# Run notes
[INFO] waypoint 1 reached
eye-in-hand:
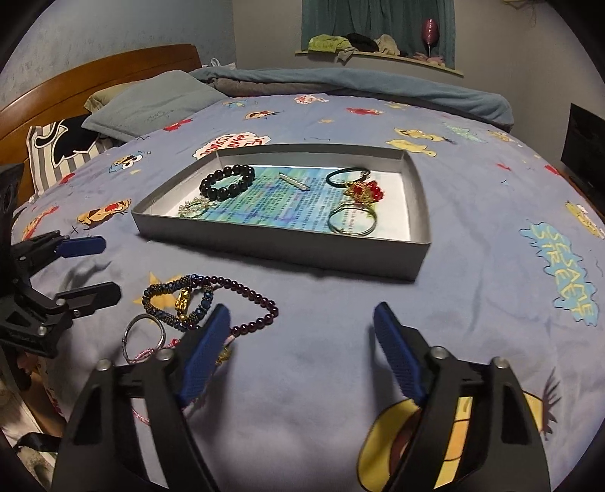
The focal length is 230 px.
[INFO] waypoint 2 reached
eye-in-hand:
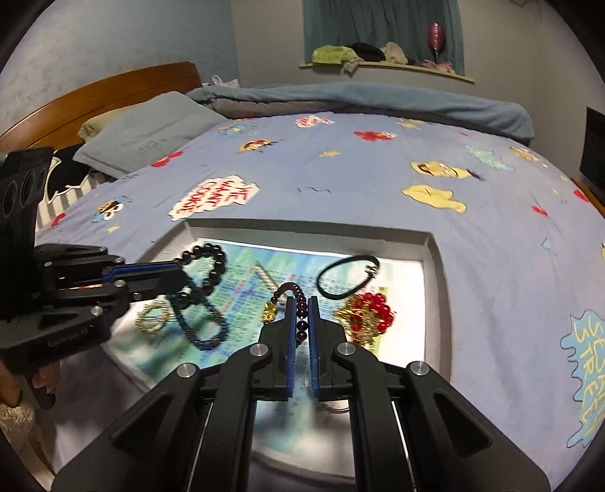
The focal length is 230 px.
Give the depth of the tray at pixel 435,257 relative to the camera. Approximately 6.5 inches.
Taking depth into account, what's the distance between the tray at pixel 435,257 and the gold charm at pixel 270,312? Approximately 5.5 inches.
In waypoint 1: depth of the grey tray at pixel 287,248 Approximately 6.6 inches.
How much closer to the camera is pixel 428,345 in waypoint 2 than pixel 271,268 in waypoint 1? 1.7 inches.
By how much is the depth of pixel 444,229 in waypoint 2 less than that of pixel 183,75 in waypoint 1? 26.6 inches.
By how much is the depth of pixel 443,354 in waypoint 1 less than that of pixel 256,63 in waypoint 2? 66.7 inches.
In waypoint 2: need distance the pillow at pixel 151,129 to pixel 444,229 Approximately 40.9 inches.
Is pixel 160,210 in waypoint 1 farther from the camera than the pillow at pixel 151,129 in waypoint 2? No.
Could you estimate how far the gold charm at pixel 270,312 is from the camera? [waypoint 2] Approximately 6.9 inches.
